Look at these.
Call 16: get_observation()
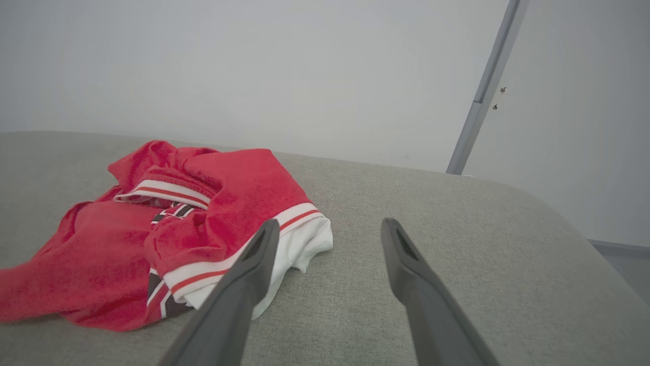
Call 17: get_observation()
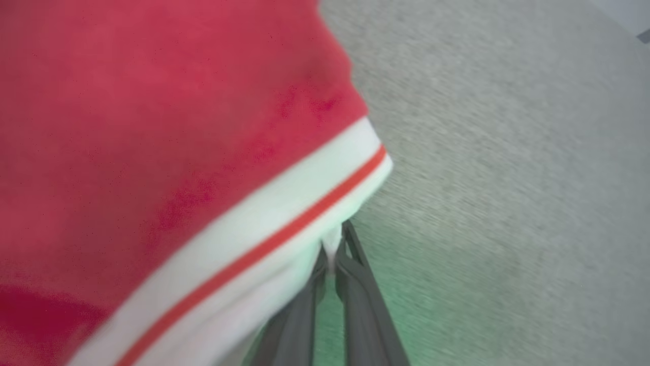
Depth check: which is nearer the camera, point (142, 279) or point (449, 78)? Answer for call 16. The nearer one is point (142, 279).
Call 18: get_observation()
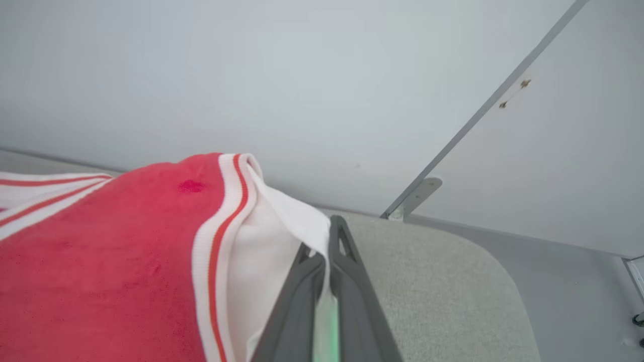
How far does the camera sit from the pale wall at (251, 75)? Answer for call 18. About 25.9cm.
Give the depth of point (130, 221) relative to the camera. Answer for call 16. Point (130, 221) sits about 20.2cm away.
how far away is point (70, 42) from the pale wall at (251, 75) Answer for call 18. The distance is about 17.8cm.
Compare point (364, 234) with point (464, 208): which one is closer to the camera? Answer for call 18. Point (364, 234) is closer to the camera.
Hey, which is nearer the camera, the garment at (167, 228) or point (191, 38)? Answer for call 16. I'd say the garment at (167, 228).
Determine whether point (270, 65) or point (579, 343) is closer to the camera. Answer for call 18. Pretty sure it's point (270, 65).
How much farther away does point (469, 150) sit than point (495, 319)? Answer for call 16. It's 39.5cm deeper.
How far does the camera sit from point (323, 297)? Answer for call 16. Roughly 20.5cm.
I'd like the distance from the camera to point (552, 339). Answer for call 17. 11.6cm from the camera.
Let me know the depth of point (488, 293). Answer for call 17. Looks like 11.1cm.
